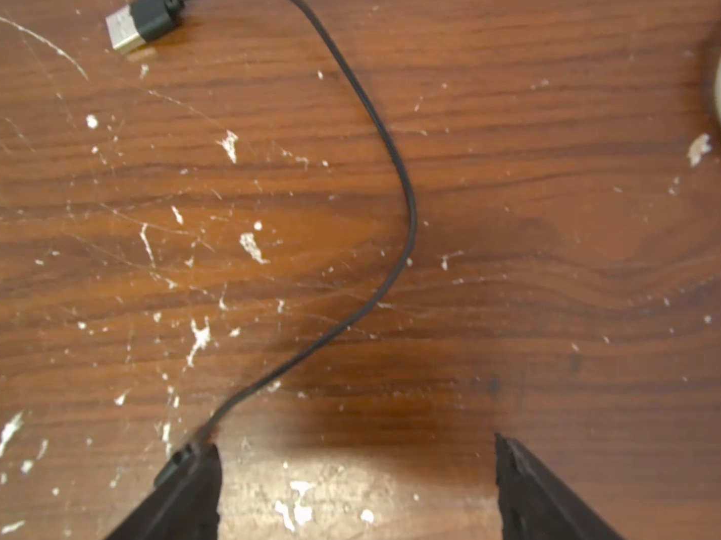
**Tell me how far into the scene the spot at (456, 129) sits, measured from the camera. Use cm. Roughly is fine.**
12 cm.

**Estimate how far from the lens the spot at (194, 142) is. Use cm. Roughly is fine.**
13 cm.

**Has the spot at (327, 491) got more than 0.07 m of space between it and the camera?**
Yes.

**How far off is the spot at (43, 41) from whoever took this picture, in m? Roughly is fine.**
0.14 m.

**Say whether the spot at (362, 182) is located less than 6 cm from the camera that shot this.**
No.

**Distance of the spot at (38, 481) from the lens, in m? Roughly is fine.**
0.13 m.

